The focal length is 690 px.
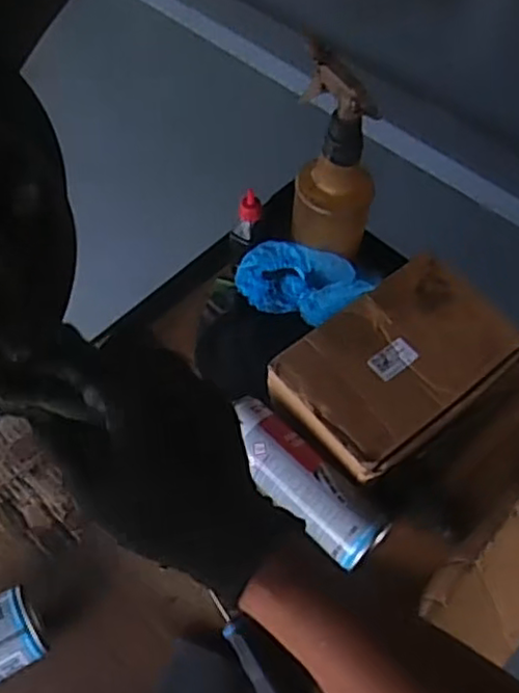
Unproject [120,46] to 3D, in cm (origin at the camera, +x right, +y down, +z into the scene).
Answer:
(-47.7, -103.5, 235.8)

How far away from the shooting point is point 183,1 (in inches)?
88.28

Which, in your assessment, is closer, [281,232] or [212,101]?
[281,232]

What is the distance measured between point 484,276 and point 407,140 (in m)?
0.48

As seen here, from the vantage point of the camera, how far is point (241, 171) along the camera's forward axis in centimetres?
262.2

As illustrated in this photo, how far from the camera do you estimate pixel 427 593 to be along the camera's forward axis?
657 mm

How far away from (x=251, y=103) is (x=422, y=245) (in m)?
0.81

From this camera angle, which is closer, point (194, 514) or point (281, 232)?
point (194, 514)

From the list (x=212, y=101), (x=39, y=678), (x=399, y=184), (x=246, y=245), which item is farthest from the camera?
(x=212, y=101)

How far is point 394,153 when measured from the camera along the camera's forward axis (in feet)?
7.02

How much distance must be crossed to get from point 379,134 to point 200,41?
713mm

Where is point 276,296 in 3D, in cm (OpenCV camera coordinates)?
(2.1, -5.9, 81.2)

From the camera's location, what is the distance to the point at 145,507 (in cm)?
37.5

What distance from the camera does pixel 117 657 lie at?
63.7 centimetres

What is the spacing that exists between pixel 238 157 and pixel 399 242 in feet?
2.37

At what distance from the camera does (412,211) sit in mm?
2217

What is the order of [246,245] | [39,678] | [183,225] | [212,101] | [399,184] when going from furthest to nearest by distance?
[183,225] > [212,101] > [399,184] > [246,245] > [39,678]

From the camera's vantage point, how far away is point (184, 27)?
2.29m

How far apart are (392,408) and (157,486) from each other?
367 mm

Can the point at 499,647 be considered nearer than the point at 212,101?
Yes

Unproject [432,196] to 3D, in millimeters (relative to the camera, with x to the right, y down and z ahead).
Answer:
(544, -470, 2133)

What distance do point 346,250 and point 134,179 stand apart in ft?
6.78

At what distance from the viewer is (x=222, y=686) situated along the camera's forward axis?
2.038ft
